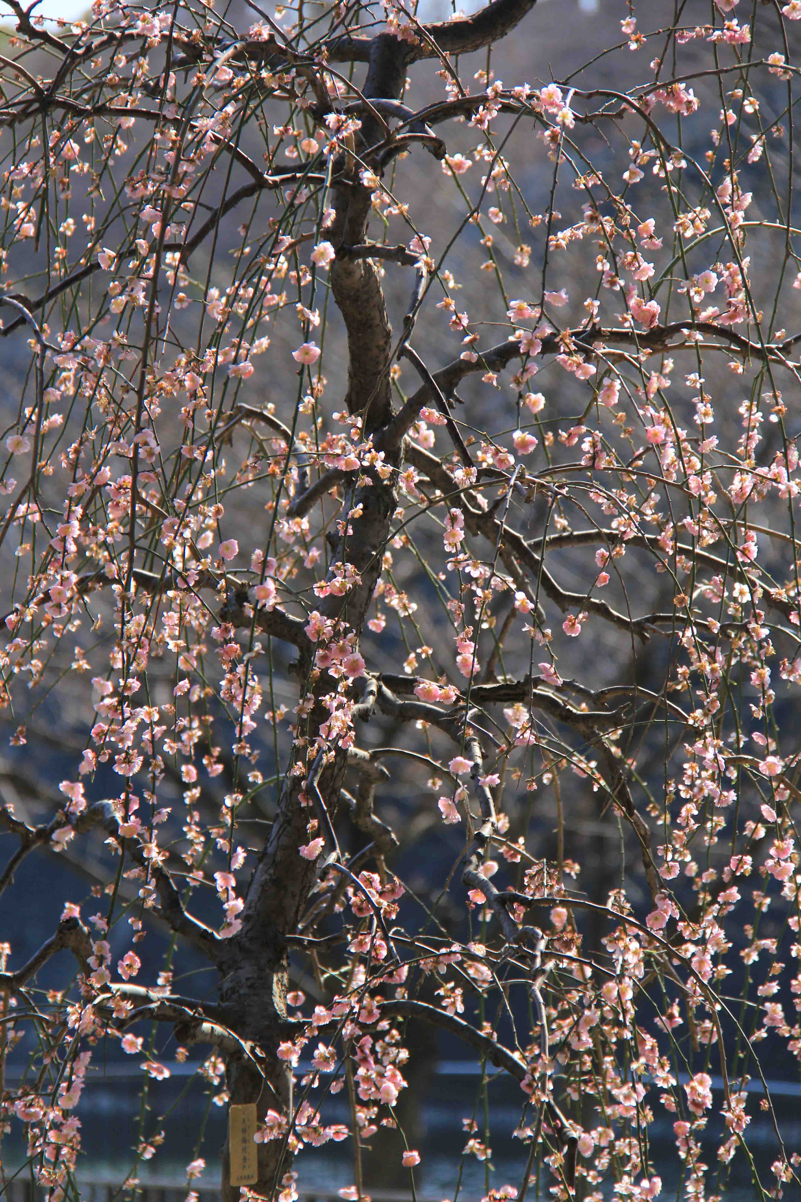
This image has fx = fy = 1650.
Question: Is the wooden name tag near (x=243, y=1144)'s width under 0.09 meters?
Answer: yep

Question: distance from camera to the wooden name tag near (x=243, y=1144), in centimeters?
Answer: Its depth is about 243.7 centimeters.

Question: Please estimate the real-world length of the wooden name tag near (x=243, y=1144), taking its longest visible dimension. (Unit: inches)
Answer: I'd say 4.5 inches.

